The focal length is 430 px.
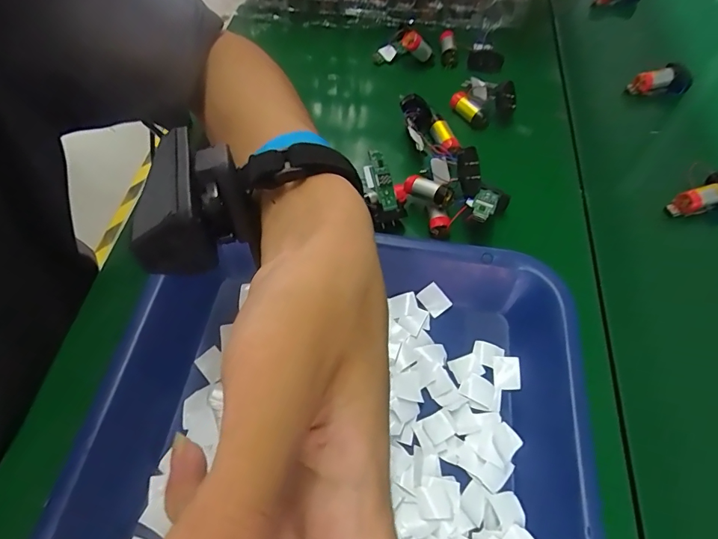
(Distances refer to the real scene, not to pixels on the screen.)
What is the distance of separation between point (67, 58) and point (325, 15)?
0.299 metres

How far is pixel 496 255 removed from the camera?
0.891 ft

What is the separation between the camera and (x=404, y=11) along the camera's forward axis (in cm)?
42.8

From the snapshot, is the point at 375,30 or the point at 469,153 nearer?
the point at 469,153

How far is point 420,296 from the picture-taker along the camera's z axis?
0.932ft

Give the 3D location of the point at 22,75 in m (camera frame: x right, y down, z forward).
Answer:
(-0.162, -0.093, 0.208)

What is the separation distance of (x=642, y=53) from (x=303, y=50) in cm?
45.3

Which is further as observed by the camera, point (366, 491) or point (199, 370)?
point (199, 370)

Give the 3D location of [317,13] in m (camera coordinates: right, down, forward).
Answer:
(-0.043, -0.263, 0.447)

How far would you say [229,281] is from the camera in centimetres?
29.1

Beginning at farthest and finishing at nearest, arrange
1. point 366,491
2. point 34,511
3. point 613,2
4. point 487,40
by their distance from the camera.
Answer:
point 613,2 > point 487,40 > point 34,511 > point 366,491

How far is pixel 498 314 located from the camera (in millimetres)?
284

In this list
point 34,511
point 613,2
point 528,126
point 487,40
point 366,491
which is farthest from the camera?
point 613,2

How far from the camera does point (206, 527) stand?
8.5 cm

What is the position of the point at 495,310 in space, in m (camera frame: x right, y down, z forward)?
(0.090, 0.027, 0.285)

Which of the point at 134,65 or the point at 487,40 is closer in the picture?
the point at 134,65

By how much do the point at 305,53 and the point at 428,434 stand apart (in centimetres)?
41.3

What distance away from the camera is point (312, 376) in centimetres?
10.9

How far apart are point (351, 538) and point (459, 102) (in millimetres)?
354

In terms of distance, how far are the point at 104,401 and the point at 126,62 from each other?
17.8 cm

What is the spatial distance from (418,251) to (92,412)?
20.0cm

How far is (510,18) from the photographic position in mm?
466

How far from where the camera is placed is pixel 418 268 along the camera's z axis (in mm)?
281
